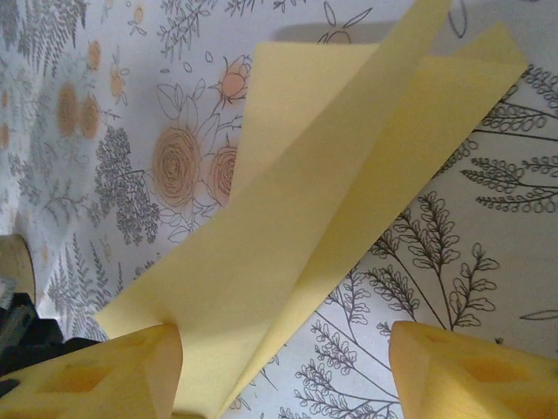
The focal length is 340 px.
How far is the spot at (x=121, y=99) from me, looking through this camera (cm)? approximately 20.0 centimetres
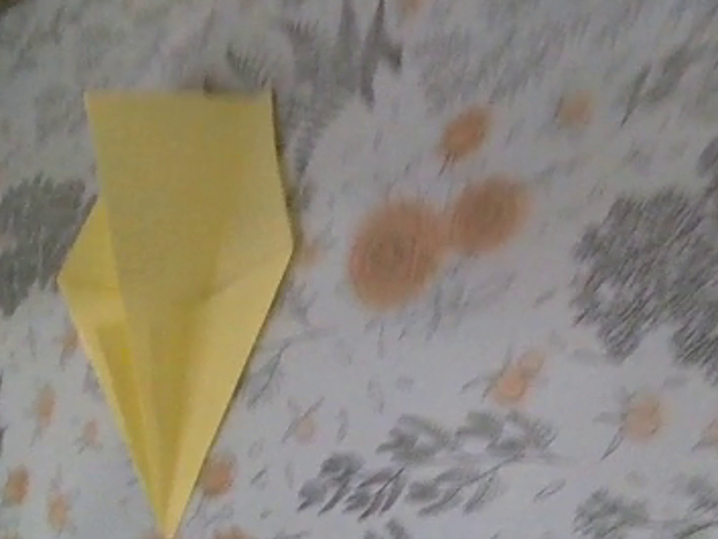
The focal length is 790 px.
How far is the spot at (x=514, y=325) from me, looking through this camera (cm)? approximately 27.8 centimetres
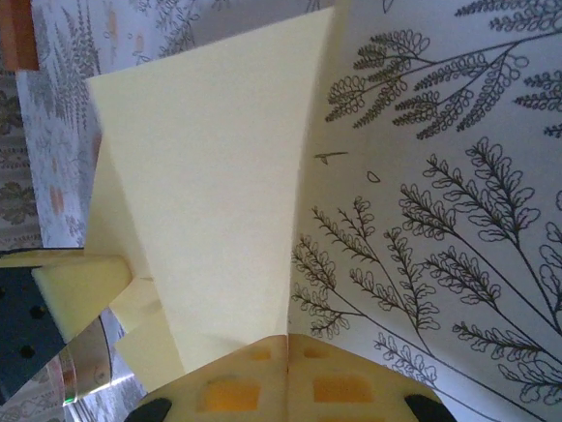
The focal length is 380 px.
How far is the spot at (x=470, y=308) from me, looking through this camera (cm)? approximately 8.4 centimetres
